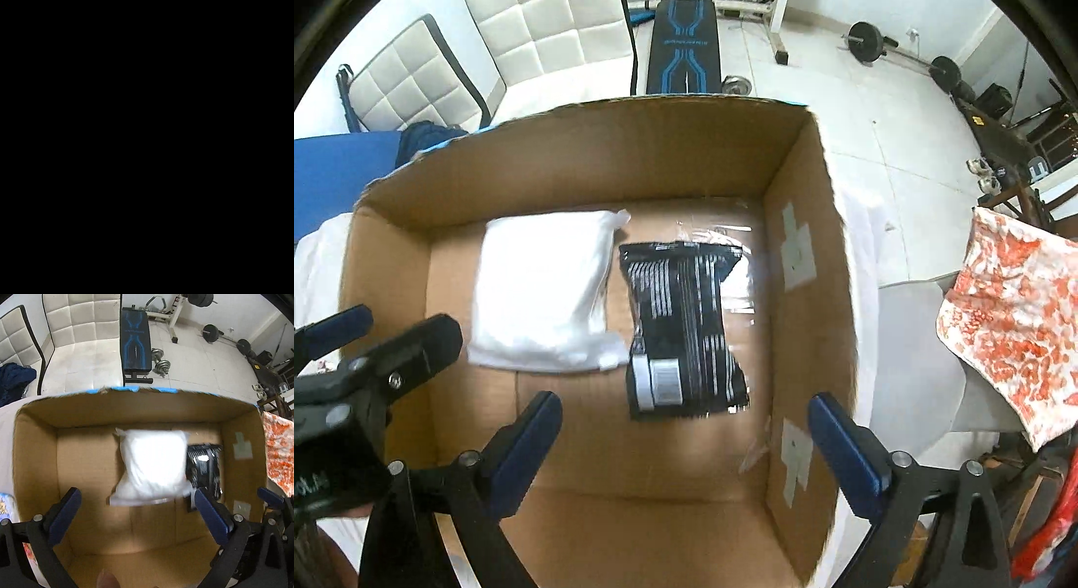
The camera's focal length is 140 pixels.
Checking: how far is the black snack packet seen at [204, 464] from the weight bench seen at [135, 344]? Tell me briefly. About 118.0 cm apart.
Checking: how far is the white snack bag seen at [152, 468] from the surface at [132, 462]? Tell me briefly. About 2.7 cm apart.
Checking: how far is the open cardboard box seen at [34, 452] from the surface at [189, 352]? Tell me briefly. About 166.1 cm apart.
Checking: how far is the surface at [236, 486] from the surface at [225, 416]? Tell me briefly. About 13.6 cm apart.
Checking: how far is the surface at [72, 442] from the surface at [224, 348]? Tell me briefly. About 233.0 cm apart.
